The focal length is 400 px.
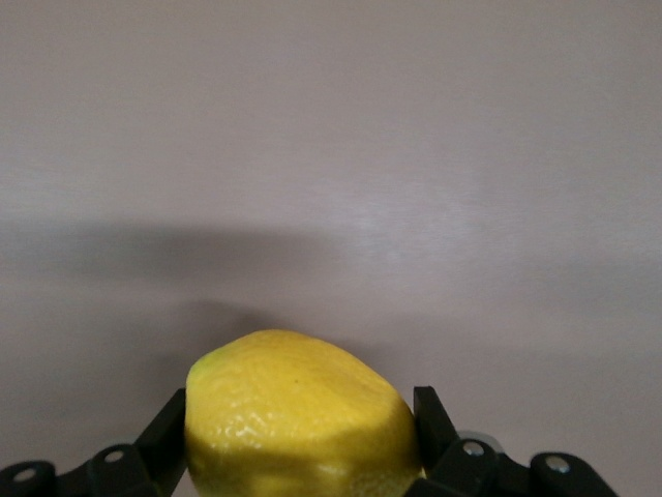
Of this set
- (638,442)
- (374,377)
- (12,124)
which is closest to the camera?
(374,377)

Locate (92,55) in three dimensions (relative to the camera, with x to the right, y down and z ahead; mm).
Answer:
(-134, -108, 220)

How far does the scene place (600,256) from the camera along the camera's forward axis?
0.24 metres

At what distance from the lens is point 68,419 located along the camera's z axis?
0.736 feet

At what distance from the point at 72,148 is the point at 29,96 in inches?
1.42

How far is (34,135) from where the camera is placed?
219 millimetres

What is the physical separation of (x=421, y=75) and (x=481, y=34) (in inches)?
1.70

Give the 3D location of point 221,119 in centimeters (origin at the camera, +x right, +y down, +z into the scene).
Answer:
(-6.3, -7.3, 22.5)

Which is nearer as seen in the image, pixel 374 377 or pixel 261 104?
pixel 374 377

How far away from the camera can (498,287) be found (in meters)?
0.24

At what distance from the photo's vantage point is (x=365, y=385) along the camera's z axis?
13.5 cm

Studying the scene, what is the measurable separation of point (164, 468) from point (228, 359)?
0.04 meters

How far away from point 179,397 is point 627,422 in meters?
0.26

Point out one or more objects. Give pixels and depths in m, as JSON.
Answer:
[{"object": "lemon", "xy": [302, 427], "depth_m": 0.117}]

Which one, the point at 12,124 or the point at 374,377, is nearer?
the point at 374,377

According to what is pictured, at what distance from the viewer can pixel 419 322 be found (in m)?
0.23

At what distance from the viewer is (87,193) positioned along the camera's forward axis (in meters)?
0.22

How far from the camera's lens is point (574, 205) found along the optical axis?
0.24 m
